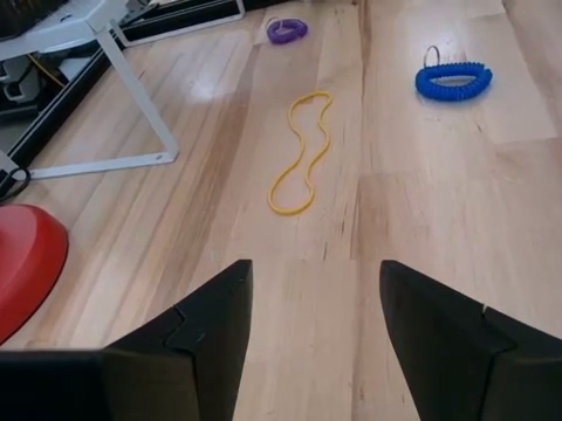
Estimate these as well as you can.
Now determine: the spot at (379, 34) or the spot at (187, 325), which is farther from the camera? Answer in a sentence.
My answer is the spot at (379, 34).
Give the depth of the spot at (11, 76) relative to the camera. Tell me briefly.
About 239.2 cm from the camera.
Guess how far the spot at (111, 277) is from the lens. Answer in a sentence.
The spot at (111, 277) sits about 28.7 cm away.
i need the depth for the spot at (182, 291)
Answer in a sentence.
I'd say 25.9 cm.
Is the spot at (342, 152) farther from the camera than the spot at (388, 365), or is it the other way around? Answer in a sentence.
The spot at (342, 152) is further away.
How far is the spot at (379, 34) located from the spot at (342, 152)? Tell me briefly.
18.8 cm or so.
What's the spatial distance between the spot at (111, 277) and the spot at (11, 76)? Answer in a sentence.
I get 277.8 cm.
